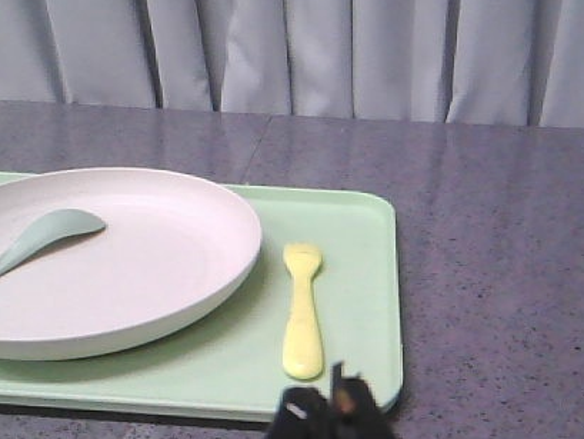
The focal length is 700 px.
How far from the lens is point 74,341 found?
1.150ft

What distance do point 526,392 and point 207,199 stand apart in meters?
0.263

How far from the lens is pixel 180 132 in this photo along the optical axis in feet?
2.409

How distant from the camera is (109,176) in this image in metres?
0.545

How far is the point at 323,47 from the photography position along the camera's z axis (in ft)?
2.488

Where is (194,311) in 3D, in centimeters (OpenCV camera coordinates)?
(-5.3, 5.0, 38.4)

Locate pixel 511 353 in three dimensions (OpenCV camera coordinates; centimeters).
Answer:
(12.5, 7.6, 39.3)

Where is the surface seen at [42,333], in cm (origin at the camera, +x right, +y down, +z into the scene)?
(-14.2, 6.5, 40.3)

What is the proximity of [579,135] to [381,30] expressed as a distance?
23.4 centimetres

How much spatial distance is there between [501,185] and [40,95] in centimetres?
52.3

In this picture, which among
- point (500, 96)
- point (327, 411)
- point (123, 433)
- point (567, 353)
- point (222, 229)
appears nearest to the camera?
point (327, 411)

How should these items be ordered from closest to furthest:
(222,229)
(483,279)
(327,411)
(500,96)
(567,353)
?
(327,411) → (567,353) → (483,279) → (222,229) → (500,96)

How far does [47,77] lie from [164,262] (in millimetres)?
425

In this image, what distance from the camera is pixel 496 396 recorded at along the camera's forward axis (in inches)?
14.19

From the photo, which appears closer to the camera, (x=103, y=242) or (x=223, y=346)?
(x=223, y=346)

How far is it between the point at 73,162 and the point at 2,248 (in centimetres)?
18.3

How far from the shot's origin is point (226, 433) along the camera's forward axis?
1.102 feet

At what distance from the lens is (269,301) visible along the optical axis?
0.439 m

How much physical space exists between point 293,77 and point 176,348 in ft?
1.501

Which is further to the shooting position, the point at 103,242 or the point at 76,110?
the point at 76,110

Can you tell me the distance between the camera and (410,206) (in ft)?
1.878

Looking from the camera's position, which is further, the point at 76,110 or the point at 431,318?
the point at 76,110

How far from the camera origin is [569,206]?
57.6 cm
